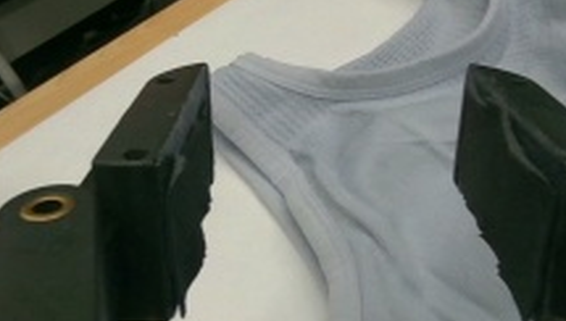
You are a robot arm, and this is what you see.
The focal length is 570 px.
> Please compare the surface at (554, 303) and the surface at (538, 69) and say which is nearer to the camera. Reply in plain English.
The surface at (554, 303) sits closer.
> How far does the surface at (454, 206) lie from the point of view of this shot? Reply in plain English.
The surface at (454, 206) sits about 20.5 cm away.
> which one is more distant the surface at (9, 82) or the surface at (330, 90)
Reply in plain English.
The more distant is the surface at (9, 82).
> Seen from the camera, which is farther off, the surface at (61, 59) or the surface at (148, 259)? Reply in plain English.
The surface at (61, 59) is more distant.
